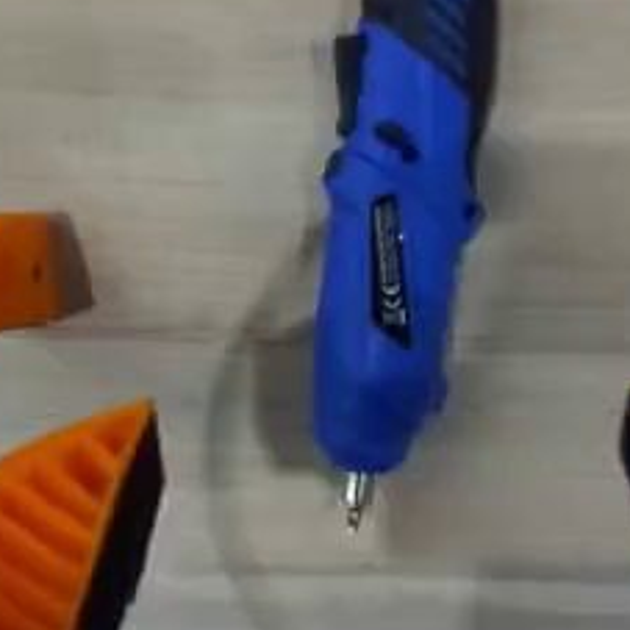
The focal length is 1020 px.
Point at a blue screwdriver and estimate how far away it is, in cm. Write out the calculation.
Pixel: (417, 54)
Edge pixels: (332, 201), (481, 214)
Size in the image = √((481 − 332)² + (214 − 201)²) = 150 px
True size ≈ 5.2 cm
Distance from the camera = focal length × true size ÷ size in the image = 1020 × 5.2 ÷ 150 = 35.4 cm
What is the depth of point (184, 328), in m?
0.383
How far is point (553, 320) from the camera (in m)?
0.382
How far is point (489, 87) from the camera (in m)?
0.351
